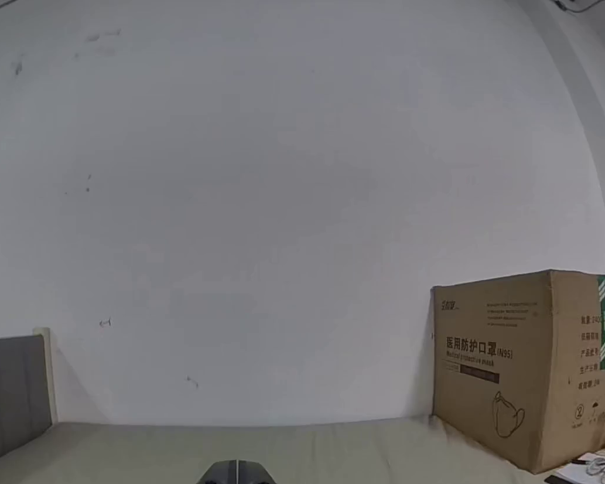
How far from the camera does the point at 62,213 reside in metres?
1.114

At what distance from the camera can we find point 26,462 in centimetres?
53.2

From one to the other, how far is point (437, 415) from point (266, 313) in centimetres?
77.4

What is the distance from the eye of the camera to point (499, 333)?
0.841 metres

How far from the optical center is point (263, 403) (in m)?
1.075

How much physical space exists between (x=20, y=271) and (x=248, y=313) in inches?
38.63

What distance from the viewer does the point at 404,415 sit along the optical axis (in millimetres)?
1150

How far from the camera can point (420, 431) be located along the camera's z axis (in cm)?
94.5

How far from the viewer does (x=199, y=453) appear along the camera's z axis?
2.514ft

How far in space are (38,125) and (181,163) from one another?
78.8cm

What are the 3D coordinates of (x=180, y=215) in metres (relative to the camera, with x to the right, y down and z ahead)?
(-0.446, -0.109, 1.183)

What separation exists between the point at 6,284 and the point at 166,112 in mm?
1002

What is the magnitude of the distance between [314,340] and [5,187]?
4.959 ft

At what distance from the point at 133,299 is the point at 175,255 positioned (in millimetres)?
229

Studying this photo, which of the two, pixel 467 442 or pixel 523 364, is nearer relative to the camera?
pixel 523 364

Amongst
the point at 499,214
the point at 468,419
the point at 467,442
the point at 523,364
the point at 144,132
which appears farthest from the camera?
the point at 499,214

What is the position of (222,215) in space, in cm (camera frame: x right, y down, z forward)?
(-29.0, -10.1, 120.6)

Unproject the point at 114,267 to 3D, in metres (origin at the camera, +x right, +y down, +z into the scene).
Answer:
(-0.693, 0.071, 1.101)

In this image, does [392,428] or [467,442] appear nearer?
[467,442]

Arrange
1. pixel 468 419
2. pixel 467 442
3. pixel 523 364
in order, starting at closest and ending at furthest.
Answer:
pixel 523 364 → pixel 467 442 → pixel 468 419

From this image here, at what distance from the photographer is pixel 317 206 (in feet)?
4.165

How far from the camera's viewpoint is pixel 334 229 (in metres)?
1.259

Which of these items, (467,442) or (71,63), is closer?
(467,442)
